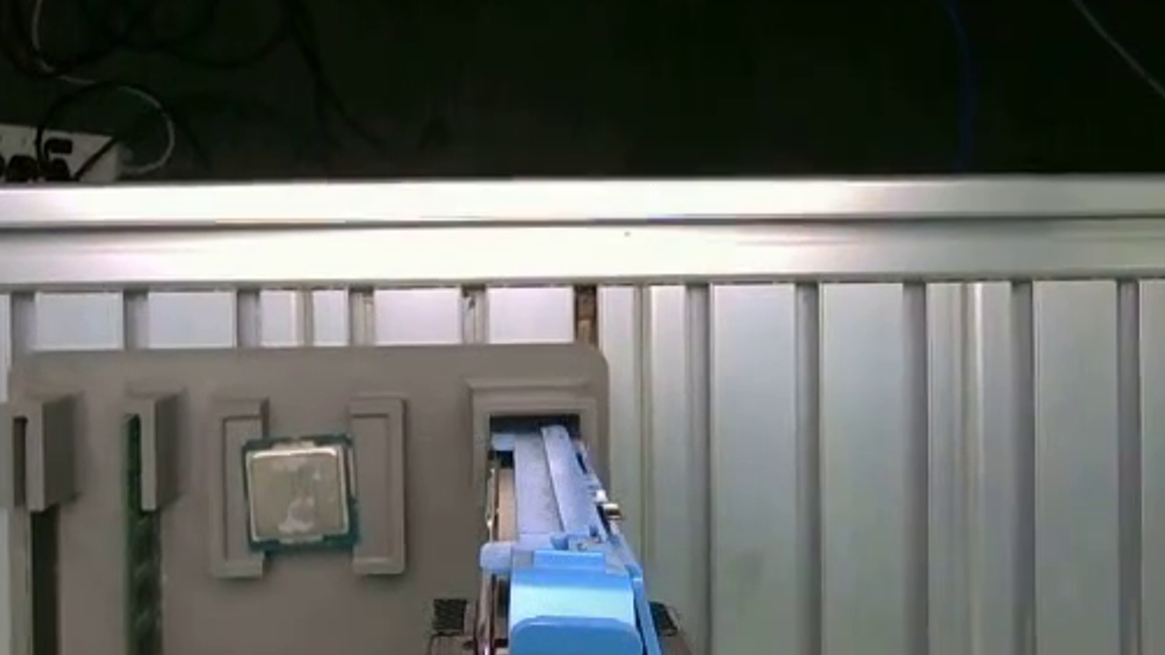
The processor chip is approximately 3.6 cm in width.
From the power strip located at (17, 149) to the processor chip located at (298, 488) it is 100.5 cm.
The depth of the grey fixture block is 31.4 cm.
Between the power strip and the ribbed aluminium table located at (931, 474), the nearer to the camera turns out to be the ribbed aluminium table.
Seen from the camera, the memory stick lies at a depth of 29.9 cm.
